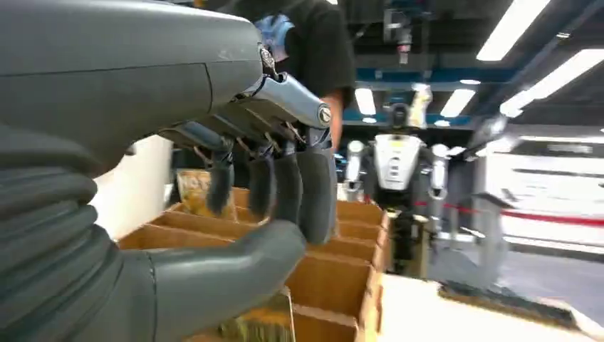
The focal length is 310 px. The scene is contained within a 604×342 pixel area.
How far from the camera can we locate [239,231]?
0.807ft

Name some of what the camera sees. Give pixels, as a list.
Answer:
- yellowish card (253, 324)

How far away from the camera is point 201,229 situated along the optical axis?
255mm

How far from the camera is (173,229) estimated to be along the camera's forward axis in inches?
9.65
